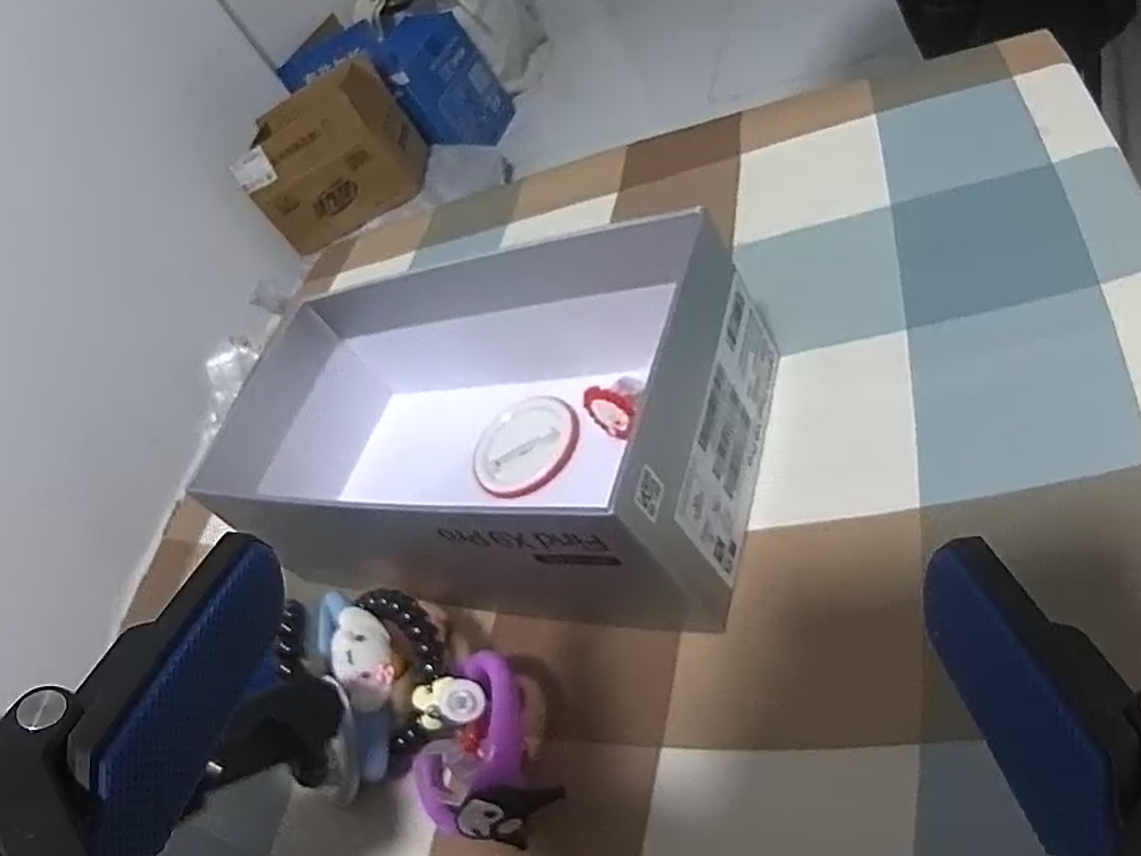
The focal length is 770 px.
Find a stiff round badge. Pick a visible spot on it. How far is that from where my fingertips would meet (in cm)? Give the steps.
Where the fingertips would meet: pixel (615, 530), depth ≈ 12.9 cm
Stiff round badge: pixel (526, 444), depth ≈ 26.8 cm
Ahead = object depth - fingertip depth = 26.8 - 12.9 = 13.9 cm
Right of the fingertips ≈ -3.0 cm
Down from the fingertips ≈ 0.8 cm
Distance = √(ahead² + right² + down²) = √(13.9² + (-3.0)² + 0.8²) = 14.2 cm
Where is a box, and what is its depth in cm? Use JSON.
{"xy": [339, 455], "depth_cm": 30.6}
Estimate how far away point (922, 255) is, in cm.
24.4
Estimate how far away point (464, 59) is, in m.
1.454
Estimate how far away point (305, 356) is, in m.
0.298
